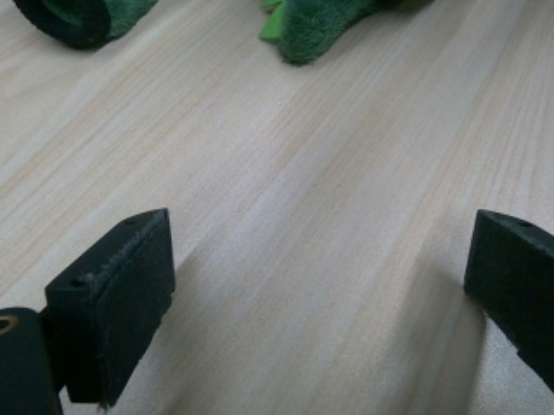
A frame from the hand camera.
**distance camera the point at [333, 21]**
13.5 cm

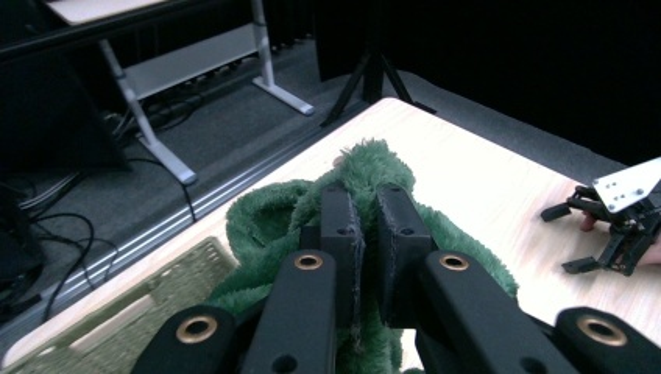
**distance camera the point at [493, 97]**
146.0 cm

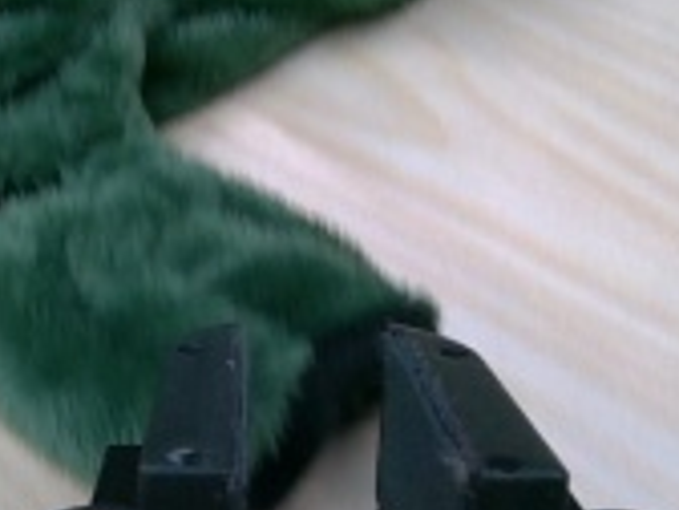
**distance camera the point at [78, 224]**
15.6 cm

